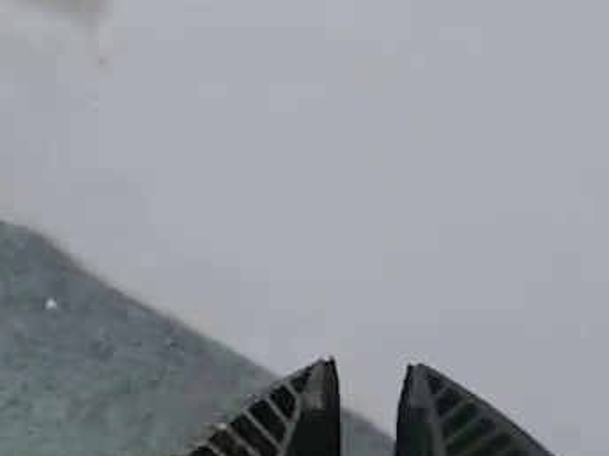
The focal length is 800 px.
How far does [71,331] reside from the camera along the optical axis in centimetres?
58.0

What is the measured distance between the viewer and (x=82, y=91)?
0.57 meters

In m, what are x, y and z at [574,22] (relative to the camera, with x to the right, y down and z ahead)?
(0.122, -0.094, 0.351)

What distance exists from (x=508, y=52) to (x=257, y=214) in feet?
0.67

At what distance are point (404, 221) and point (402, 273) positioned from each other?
0.03 m

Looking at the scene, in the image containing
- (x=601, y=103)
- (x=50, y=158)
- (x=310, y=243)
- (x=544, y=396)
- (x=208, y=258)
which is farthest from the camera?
(x=50, y=158)

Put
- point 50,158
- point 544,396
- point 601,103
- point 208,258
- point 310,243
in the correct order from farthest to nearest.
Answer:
point 50,158 → point 208,258 → point 310,243 → point 544,396 → point 601,103

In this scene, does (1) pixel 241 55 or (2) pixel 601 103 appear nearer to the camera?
(2) pixel 601 103

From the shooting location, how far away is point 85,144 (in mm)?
590

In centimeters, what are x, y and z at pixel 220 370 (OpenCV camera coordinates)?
(-5.7, 9.7, 55.5)

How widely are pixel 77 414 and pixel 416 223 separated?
0.24 m

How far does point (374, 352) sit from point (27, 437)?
209 millimetres

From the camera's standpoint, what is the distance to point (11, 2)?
576 mm

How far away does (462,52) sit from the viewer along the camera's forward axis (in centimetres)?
38.9

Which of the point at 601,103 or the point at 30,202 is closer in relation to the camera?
the point at 601,103

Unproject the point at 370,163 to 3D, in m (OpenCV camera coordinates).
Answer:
(0.037, -0.036, 0.447)

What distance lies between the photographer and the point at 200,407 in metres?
0.52

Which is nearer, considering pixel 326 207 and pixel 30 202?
pixel 326 207

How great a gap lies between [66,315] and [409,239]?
275mm

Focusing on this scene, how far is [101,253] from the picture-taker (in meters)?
0.63

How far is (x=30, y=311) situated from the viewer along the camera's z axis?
23.45 inches

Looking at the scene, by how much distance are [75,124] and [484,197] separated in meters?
0.32

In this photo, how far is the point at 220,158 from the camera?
515 millimetres
